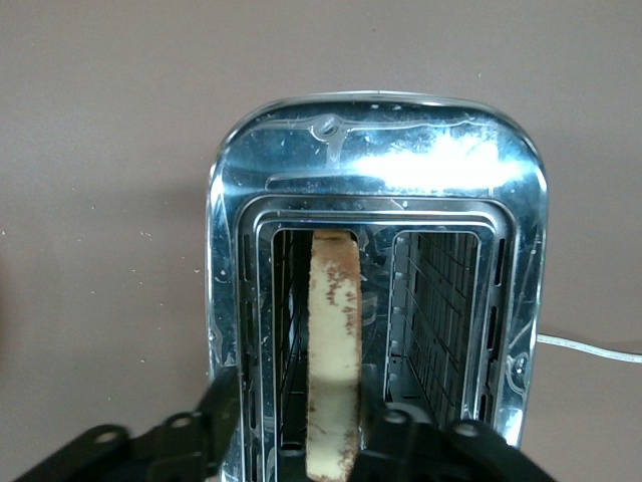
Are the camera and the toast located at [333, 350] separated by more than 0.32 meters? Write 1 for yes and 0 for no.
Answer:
0
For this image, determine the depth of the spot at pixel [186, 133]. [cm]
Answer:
33.3 centimeters
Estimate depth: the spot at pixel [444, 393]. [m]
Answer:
0.216 meters
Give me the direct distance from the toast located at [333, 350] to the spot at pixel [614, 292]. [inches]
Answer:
13.4 inches
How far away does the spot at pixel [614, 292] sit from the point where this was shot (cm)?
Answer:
35.3 centimeters
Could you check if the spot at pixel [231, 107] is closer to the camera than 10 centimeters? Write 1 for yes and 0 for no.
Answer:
0
